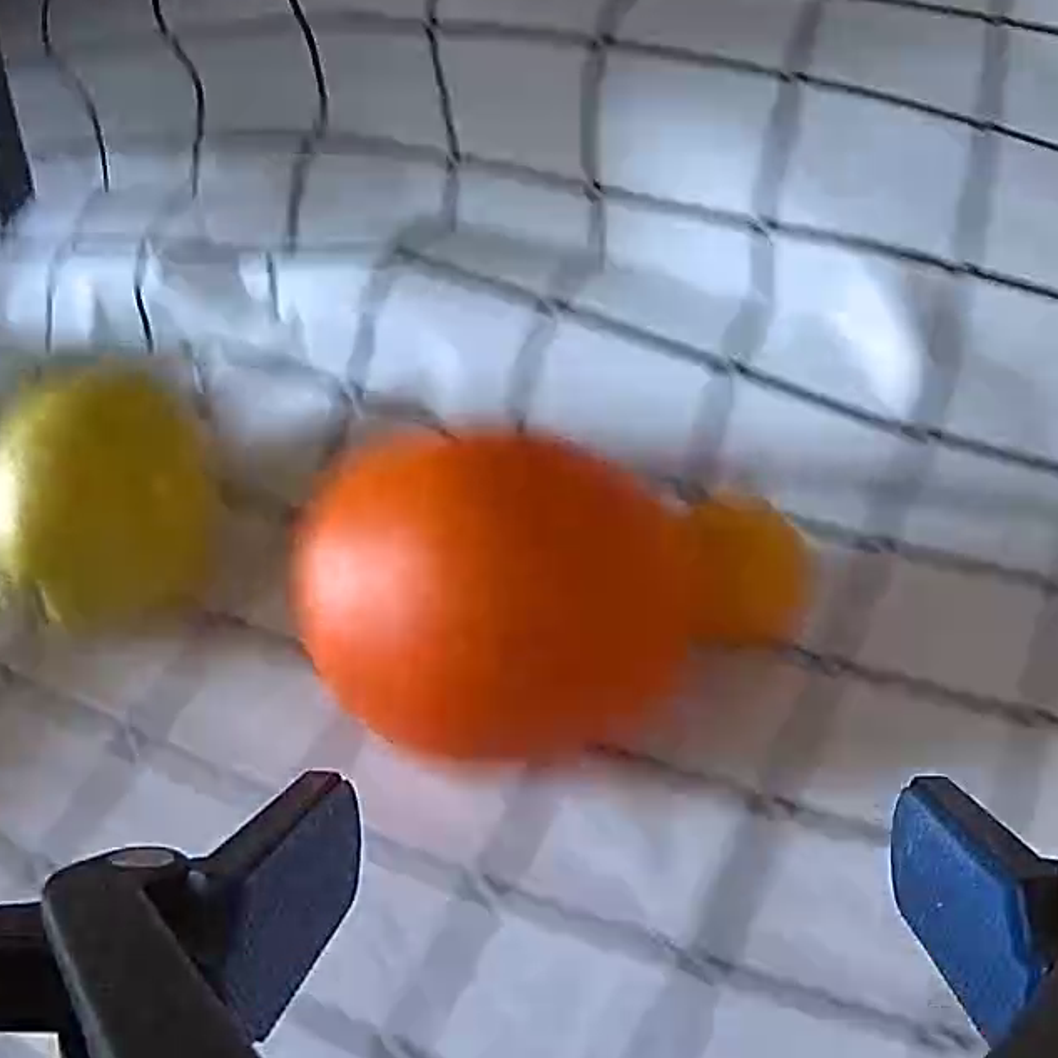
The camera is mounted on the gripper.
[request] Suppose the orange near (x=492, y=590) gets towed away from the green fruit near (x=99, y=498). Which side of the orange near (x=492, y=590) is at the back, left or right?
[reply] left
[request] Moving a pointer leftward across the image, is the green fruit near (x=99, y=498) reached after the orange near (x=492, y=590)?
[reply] yes
